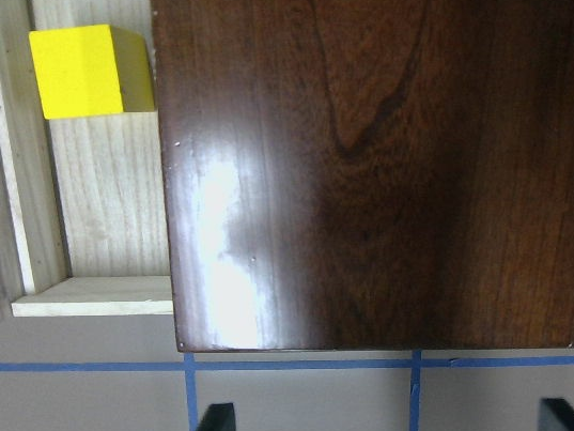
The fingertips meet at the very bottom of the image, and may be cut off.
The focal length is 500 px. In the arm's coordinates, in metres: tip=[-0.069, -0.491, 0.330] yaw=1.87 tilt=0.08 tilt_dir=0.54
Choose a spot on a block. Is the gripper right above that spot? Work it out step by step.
Block: pixel (91, 66)
Spot straight below the gripper: (363, 290)
Error right in the image ≈ -0.156 m
Error up in the image ≈ 0.132 m
Image right, in the arm's axes = (cos(yaw), sin(yaw)) = (cos(1.87), sin(1.87)) = (-0.295, 0.956)
Image up, in the arm's axes = (-sin(yaw), cos(yaw)) = (-0.956, -0.295)
Move = error right · image right + error up · image up = -0.156 · (-0.295, 0.956) + 0.132 · (-0.956, -0.295) = (-0.080, -0.188) m
Goal = tip + move = (-0.069, -0.491) + (-0.080, -0.188) = (-0.149, -0.679) m
Distance to move = √((-0.080)² + (-0.188)²) = 0.204 m
Lined up (within 0.02 m)? 0.204 ≥ 0.02, so no
